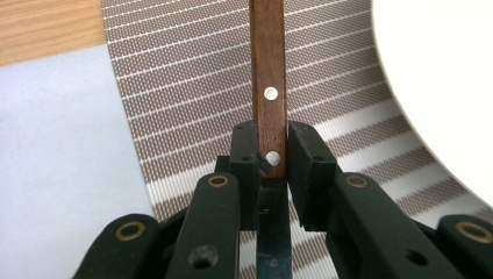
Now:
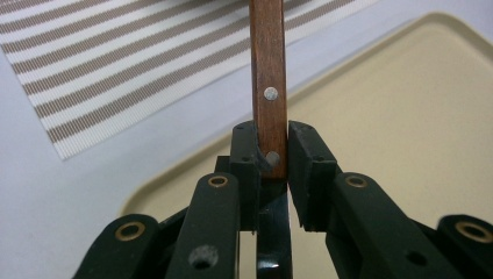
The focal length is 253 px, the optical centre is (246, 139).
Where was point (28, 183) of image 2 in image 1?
out of view
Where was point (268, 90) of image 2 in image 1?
moved
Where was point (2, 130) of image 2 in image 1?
out of view
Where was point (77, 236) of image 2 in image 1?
out of view
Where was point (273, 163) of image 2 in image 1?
moved
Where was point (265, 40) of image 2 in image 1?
moved
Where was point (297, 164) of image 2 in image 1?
on the gripper
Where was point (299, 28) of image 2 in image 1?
out of view
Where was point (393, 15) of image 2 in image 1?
out of view
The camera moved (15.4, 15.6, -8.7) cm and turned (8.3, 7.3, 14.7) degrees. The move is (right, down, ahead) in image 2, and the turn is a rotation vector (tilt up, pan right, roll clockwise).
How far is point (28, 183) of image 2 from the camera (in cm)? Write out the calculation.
Same point in image 1: out of view, so can't triangulate
Depth by eye ~ 16.1 cm
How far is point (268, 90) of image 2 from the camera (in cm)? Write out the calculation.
Same point in image 1: it moved, so can't triangulate
Depth by eye ~ 10.3 cm
